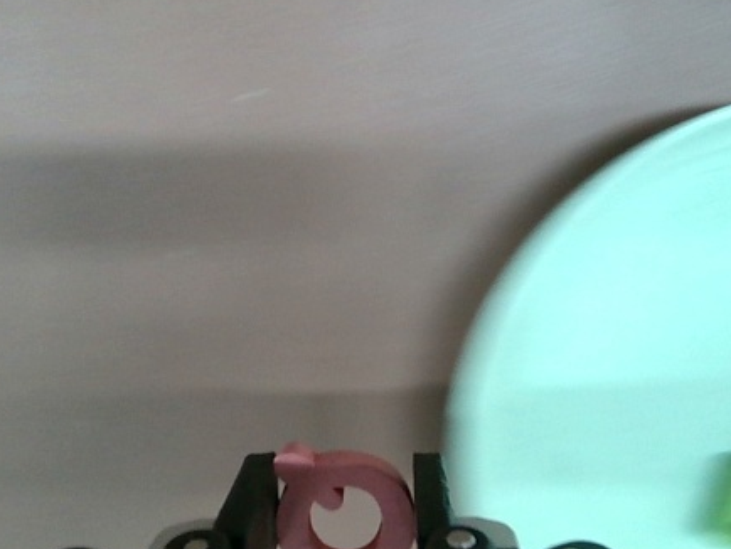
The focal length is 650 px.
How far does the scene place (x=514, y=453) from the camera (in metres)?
0.199

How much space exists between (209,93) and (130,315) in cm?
7.2

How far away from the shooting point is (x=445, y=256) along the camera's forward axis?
0.197 meters

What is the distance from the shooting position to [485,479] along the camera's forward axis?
0.189 metres

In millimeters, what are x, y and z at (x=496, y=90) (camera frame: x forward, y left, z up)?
(186, -38, 54)

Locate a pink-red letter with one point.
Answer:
(337, 521)

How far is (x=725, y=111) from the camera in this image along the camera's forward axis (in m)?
0.162

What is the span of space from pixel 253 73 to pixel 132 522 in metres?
0.150

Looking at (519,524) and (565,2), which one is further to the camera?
(519,524)

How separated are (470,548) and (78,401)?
0.144 m

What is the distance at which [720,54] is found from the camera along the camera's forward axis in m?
0.183

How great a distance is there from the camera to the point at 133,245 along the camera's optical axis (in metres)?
0.197

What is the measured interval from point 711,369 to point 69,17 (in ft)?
0.716

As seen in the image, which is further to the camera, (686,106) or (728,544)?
(728,544)

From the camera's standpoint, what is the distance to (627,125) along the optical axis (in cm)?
18.8

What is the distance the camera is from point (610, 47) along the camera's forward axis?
0.183 meters

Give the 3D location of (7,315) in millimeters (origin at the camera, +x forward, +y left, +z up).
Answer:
(203, 110, -13)
